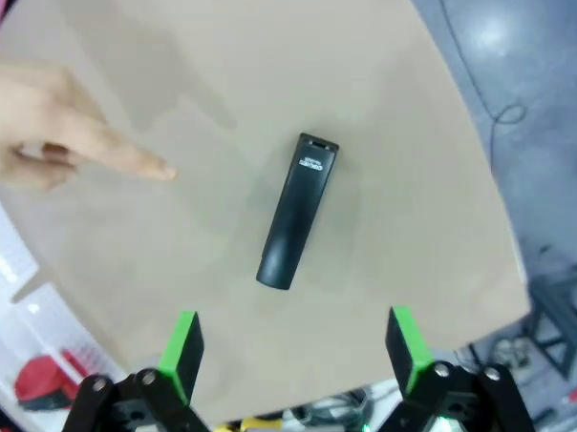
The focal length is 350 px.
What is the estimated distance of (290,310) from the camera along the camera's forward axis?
339 mm

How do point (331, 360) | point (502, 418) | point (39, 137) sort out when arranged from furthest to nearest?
1. point (331, 360)
2. point (39, 137)
3. point (502, 418)

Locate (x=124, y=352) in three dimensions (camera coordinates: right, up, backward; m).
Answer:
(-0.218, -0.181, -0.401)

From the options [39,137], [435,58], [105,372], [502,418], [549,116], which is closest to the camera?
[502,418]

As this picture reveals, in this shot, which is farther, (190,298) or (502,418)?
(190,298)

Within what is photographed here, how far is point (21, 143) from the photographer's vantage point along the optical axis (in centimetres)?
15.0

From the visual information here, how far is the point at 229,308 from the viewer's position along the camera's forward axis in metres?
0.347

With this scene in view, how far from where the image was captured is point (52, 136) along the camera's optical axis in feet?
0.503

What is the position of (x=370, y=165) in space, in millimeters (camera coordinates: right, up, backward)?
(66, 41, -276)

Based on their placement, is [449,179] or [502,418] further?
[449,179]

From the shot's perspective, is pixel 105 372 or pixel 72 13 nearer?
pixel 72 13

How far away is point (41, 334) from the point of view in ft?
1.055

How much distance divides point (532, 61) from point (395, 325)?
130.0cm

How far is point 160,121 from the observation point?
28.1 cm

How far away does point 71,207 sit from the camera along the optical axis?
32.7cm

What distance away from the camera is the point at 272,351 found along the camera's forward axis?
0.364m

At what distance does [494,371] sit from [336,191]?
0.700 feet

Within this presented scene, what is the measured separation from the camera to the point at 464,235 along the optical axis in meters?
0.288

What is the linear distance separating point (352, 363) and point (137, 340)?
0.861ft

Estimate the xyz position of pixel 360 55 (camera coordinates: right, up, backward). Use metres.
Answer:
(0.055, 0.124, -0.244)

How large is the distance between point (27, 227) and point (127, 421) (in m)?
0.384

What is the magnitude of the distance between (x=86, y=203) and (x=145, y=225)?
2.96 inches

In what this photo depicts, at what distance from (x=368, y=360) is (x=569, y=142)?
1272mm
